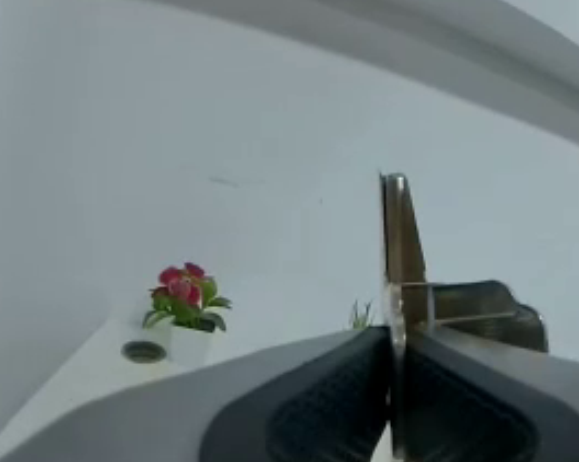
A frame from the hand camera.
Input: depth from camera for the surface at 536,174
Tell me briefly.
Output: The surface at 536,174 has a depth from the camera of 25.2 inches.
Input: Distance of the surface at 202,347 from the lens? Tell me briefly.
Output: From where the picture was taken, the surface at 202,347 is about 20.4 inches away.
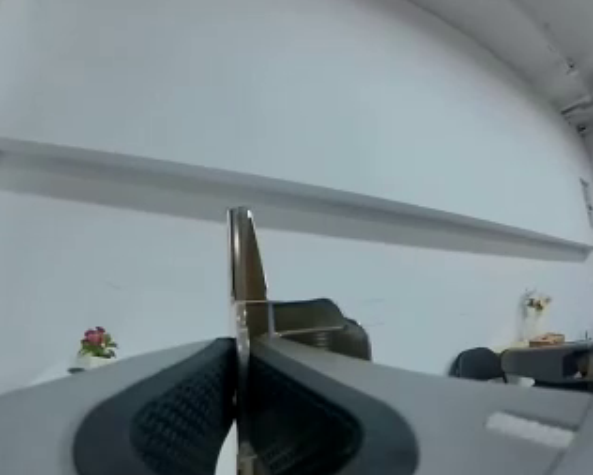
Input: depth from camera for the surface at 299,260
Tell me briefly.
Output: The surface at 299,260 has a depth from the camera of 46.0 inches.
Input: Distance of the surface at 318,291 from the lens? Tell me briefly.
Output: From where the picture was taken, the surface at 318,291 is about 46.6 inches away.
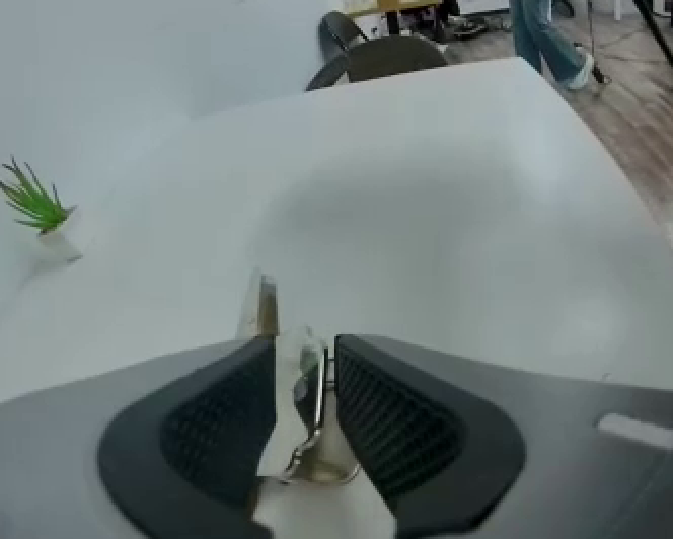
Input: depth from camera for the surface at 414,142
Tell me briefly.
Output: The surface at 414,142 has a depth from the camera of 11.0 inches.
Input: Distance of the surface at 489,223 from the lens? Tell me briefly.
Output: From where the picture was taken, the surface at 489,223 is about 7.9 inches away.
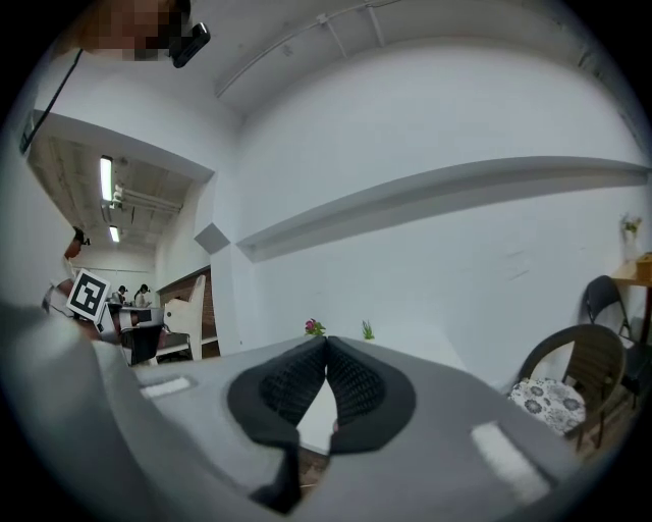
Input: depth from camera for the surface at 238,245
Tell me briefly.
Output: The surface at 238,245 has a depth from the camera of 43.8 inches.
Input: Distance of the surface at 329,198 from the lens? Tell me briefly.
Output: From where the picture was taken, the surface at 329,198 is about 28.7 inches away.
